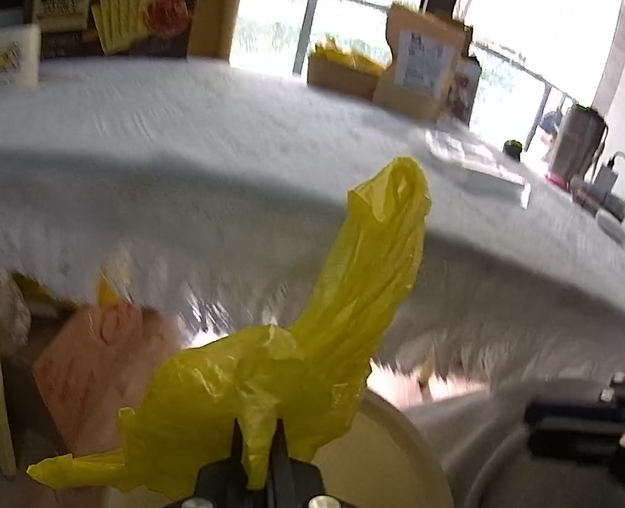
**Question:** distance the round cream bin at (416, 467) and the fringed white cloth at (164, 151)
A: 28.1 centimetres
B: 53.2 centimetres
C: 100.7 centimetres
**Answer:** A

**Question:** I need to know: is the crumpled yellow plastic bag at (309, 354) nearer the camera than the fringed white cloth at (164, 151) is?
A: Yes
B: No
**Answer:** A

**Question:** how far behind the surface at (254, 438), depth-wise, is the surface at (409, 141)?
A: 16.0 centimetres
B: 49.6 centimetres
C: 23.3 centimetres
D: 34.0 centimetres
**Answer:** D

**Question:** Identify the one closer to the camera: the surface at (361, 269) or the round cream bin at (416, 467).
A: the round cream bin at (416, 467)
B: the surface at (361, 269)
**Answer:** B

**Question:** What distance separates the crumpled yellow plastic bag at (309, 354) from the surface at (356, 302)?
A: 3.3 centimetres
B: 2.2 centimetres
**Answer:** B

